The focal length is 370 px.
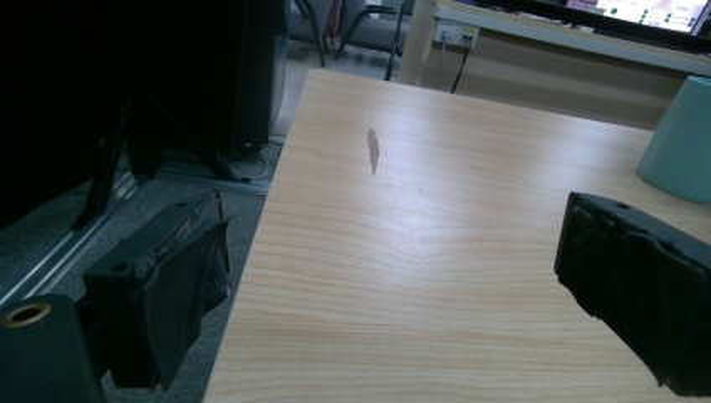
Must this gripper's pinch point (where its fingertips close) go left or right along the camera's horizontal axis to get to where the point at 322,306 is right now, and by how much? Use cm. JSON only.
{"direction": "left", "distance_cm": 2.4}

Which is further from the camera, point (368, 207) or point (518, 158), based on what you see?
point (518, 158)

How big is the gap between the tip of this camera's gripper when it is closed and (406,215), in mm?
127

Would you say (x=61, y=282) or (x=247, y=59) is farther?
(x=247, y=59)

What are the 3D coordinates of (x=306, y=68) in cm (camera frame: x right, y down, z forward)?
(-40.0, -107.6, 292.5)

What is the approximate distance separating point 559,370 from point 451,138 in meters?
0.257

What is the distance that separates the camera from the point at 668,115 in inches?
13.75

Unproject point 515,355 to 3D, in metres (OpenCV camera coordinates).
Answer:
(0.071, 0.068, 0.162)

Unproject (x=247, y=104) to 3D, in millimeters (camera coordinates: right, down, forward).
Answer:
(-407, -363, 1364)

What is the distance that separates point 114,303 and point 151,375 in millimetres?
16

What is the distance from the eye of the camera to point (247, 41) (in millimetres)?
1222

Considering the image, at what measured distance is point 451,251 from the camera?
0.709ft

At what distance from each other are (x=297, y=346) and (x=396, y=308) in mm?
50

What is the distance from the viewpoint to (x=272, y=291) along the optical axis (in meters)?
0.166

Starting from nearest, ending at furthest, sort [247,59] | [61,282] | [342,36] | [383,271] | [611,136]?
[383,271] < [611,136] < [61,282] < [247,59] < [342,36]

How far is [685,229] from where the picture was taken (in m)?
0.302

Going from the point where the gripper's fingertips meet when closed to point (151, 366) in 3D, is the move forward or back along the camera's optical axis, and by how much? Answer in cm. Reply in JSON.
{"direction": "back", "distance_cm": 4.8}

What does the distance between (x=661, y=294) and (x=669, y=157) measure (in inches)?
14.71

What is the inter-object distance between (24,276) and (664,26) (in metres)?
2.111

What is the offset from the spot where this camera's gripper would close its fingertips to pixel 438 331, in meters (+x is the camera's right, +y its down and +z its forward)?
(0.028, 0.051, 0.051)

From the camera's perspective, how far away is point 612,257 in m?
0.081

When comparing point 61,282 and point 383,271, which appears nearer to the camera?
point 383,271

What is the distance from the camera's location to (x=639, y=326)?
76 millimetres

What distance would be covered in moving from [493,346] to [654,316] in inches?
3.93

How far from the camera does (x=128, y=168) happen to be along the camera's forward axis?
4.173ft

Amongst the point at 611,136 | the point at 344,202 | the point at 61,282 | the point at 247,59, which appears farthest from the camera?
the point at 247,59

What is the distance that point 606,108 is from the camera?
1.560 m
